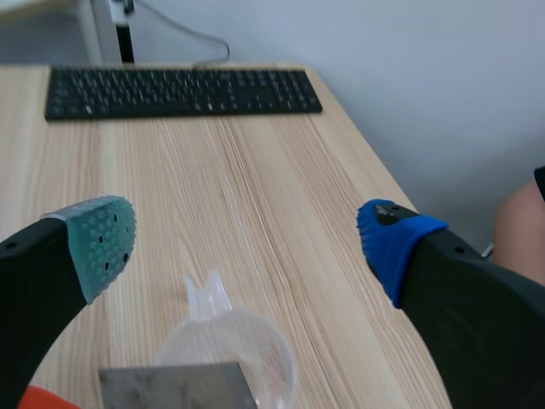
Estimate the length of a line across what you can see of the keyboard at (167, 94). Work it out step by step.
Actual size ≈ 40.9 cm
Endpoints: (47, 94), (315, 94)
Size in the image = 315 - 47 = 268 px
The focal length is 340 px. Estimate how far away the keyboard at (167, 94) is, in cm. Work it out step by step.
Distance from the camera = focal length * actual size / size in the image = 340 * 40.9 / 268 = 51.9 cm
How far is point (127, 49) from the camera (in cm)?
59.2
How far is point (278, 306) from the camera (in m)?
0.34
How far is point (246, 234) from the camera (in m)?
0.39
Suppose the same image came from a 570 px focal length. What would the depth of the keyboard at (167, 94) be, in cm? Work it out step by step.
Distance from the camera = focal length * actual size / size in the image = 570 * 40.9 / 268 = 87.0 cm
